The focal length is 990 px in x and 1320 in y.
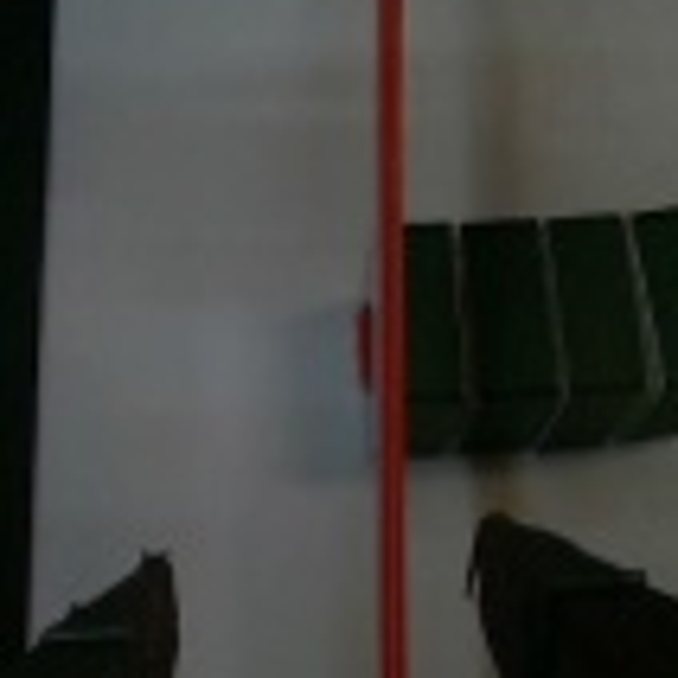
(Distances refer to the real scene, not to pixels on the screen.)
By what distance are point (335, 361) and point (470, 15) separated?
0.335 feet

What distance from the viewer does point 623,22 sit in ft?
1.076

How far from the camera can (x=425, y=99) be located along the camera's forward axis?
315 millimetres

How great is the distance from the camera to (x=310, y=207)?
0.989 feet

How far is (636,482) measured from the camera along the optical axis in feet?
0.913

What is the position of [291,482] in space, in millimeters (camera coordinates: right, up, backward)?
(-14, -30, -274)

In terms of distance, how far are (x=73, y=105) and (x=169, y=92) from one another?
3.0 cm

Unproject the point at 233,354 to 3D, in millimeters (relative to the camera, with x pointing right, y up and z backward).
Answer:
(-31, -4, -285)

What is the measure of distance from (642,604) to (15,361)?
0.215 m

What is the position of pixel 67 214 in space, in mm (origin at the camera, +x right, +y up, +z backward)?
(-82, 28, -295)

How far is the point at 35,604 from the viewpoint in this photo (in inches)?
10.16

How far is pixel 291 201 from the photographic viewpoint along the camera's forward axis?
30.2cm

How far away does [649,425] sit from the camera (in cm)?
27.2

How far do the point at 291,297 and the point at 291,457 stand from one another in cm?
3.7

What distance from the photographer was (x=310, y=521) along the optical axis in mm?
271

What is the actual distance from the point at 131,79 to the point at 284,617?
0.137 meters

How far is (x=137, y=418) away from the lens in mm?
276
